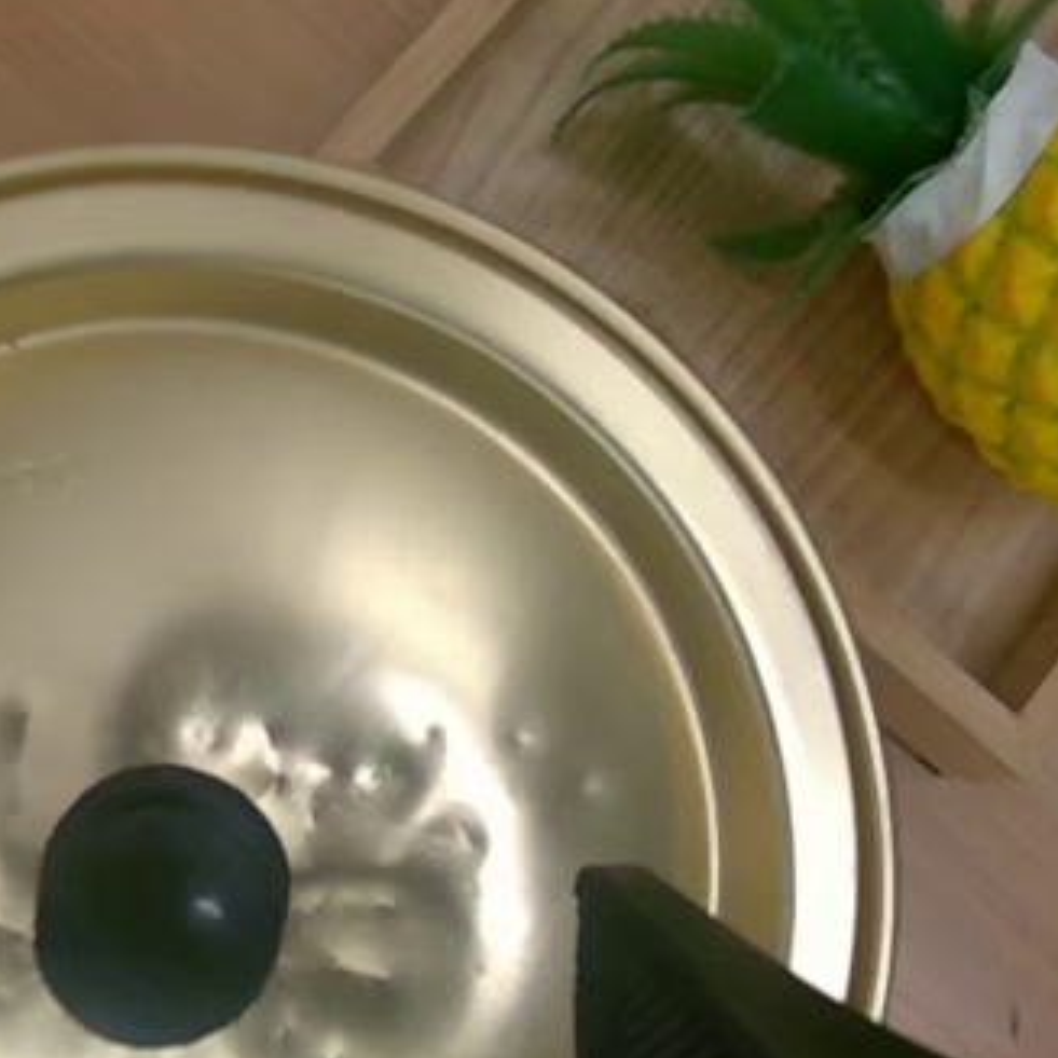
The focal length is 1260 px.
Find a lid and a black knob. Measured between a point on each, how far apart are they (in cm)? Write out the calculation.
Lid: pixel (72, 467), depth ≈ 14.8 cm
Black knob: pixel (166, 884), depth ≈ 11.7 cm
Gap in the image plane ≈ 4.6 cm
Depth gap = 14.8 - 11.7 = 3.1 cm
Distance = √(gap in the image plane² + depth gap²) = √(4.6² + 3.1²) = 5.5 cm
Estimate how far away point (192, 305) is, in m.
0.149
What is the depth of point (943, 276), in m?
0.195
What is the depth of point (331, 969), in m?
0.144
